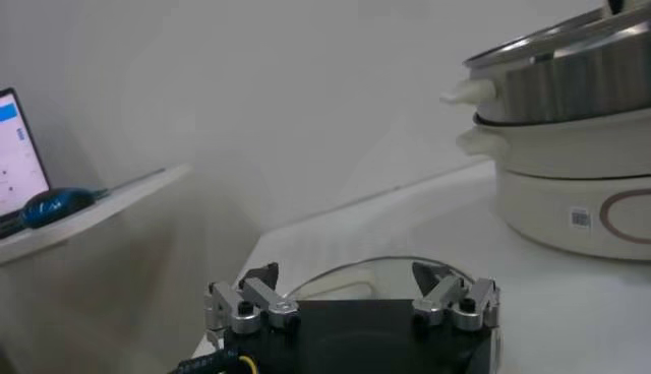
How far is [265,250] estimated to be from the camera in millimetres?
661

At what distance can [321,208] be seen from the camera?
750 mm

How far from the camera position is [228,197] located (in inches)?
29.82

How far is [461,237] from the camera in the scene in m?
0.455

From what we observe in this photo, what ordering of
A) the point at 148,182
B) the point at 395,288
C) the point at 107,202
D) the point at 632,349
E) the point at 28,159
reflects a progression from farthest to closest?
the point at 28,159, the point at 148,182, the point at 107,202, the point at 395,288, the point at 632,349

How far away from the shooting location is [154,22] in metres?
0.671

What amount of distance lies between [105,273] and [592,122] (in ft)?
3.266

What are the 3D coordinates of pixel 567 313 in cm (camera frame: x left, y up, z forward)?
(-20.3, -10.5, 28.1)

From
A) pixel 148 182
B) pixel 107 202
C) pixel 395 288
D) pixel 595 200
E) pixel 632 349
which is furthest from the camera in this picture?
pixel 148 182

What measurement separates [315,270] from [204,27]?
1.730 feet

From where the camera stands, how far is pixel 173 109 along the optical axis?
28.10 inches

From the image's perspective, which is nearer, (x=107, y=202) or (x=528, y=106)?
(x=528, y=106)

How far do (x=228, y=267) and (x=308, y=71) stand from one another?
1.604 feet

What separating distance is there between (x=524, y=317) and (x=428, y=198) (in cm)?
33.8

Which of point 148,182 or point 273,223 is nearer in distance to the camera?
point 148,182

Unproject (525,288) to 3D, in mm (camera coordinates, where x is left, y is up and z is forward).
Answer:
(-192, -96, 324)

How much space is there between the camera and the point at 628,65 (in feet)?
0.794

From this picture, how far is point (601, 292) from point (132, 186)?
0.643 metres

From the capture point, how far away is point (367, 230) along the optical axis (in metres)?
0.583

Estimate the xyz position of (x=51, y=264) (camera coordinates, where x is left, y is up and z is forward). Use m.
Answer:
(0.704, -0.189, 0.839)

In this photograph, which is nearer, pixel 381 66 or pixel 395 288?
pixel 395 288

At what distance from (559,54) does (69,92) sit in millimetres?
886

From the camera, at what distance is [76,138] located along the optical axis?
2.458ft
